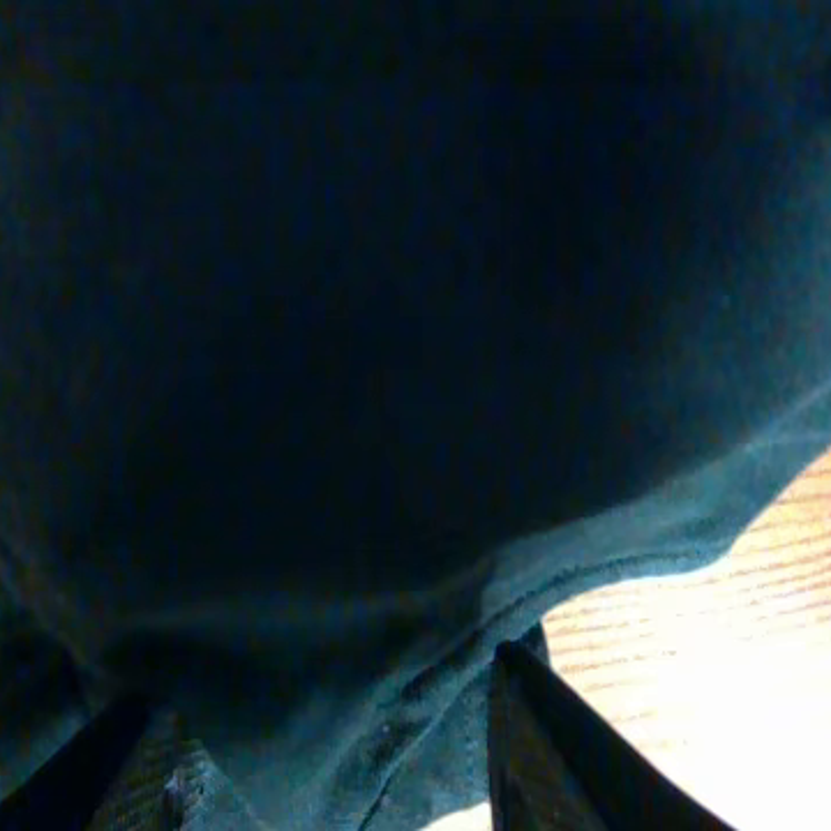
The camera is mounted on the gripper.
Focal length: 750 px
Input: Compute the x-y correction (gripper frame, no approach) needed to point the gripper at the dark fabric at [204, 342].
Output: Go 0.7 inches to the left and 1.4 inches up.
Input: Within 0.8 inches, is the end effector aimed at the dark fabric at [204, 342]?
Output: No.
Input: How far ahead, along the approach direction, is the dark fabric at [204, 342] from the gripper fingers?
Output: About 1.2 inches along the axis.
